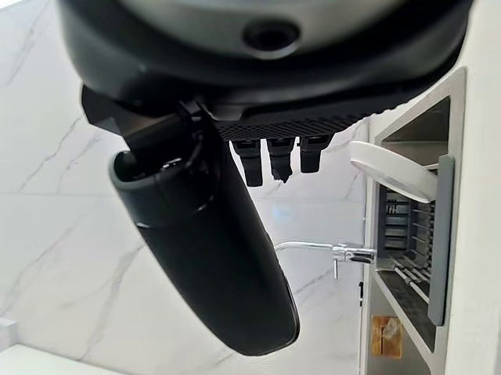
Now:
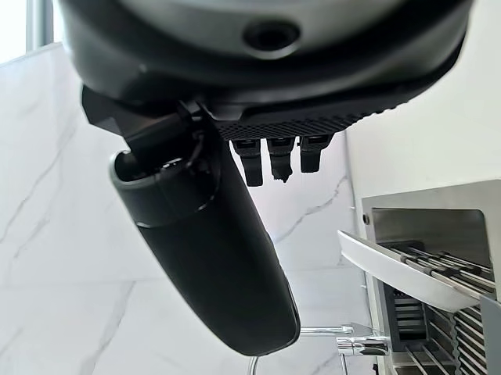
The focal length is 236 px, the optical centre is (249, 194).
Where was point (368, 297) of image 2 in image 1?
[365, 227]
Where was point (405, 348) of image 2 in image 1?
[388, 255]
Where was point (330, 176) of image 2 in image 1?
hidden
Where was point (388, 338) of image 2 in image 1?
[375, 251]
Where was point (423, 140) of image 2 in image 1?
hidden
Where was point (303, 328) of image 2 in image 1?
[306, 247]
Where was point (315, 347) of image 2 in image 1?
[313, 263]
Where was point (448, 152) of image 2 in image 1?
hidden
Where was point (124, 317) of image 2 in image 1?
hidden
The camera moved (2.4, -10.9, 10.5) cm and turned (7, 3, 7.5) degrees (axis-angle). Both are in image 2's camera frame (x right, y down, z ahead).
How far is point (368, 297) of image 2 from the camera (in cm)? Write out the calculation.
Match in image 1: (365, 227)
Lens distortion: small
With the camera's turn undone = (365, 227) rotated by (-7, -3, -7.5) degrees = (357, 241)
Parallax in y = 241 − 297 = -56 px
Pixels from centre = 241 − 194 = 47 px
Depth = (focal length × move down − pixels from centre × move ahead) ÷ parallax = (236 × (-10.9) − 47 × 10.5) ÷ (-56) = (-2572.4 − 493.5) ÷ (-56) = -3065.9 ÷ (-56) = 54.7 cm
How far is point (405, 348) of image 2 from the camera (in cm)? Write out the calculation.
Match in image 1: (388, 255)
Lens distortion: small
With the camera's turn undone = (388, 255) rotated by (-7, -3, -7.5) degrees = (385, 266)
Parallax in y = 266 − 348 = -82 px
Pixels from centre = 266 − 194 = 72 px
Depth = (focal length × move down − pixels from centre × move ahead) ÷ parallax = (236 × (-10.9) − 72 × 10.5) ÷ (-82) = (-2572.4 − 756) ÷ (-82) = -3328.4 ÷ (-82) = 40.6 cm
